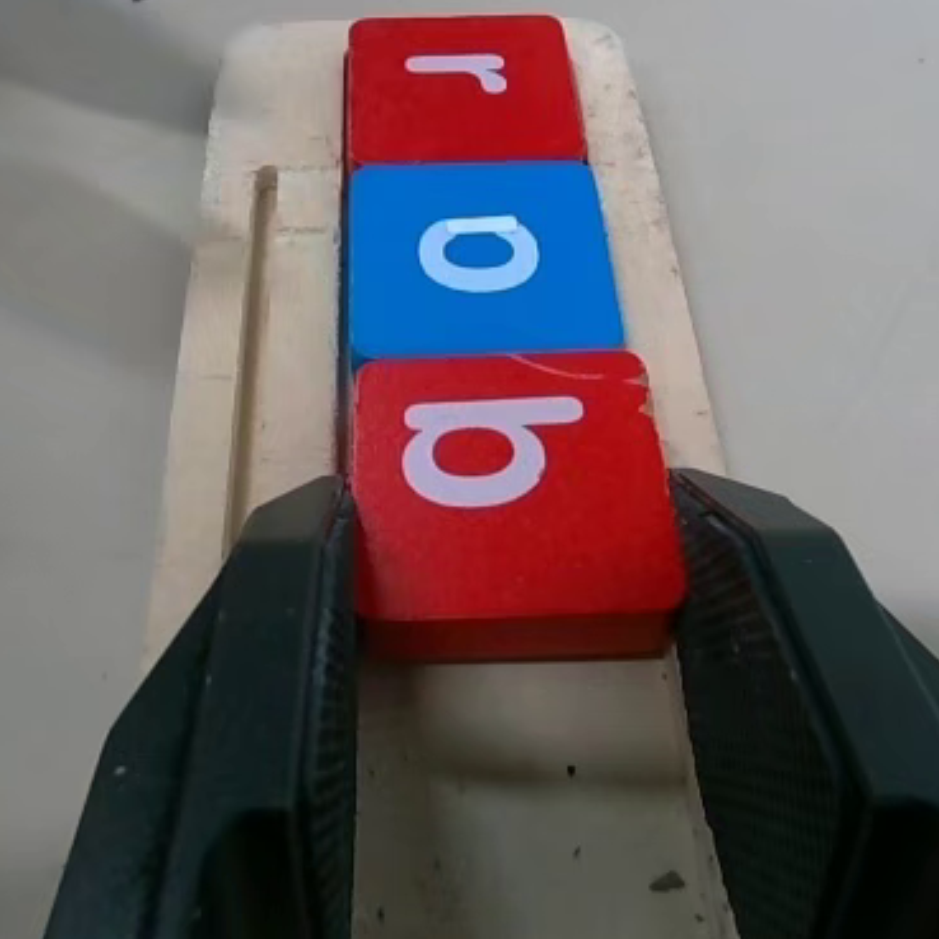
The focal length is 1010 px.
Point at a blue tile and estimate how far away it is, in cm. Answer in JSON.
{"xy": [507, 237], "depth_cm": 12.2}
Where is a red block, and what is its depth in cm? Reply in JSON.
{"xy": [517, 525], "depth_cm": 9.1}
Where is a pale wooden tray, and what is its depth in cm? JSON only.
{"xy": [530, 800], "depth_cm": 9.4}
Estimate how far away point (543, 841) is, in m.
0.09
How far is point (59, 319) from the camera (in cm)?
12.8
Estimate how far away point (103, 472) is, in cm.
11.5
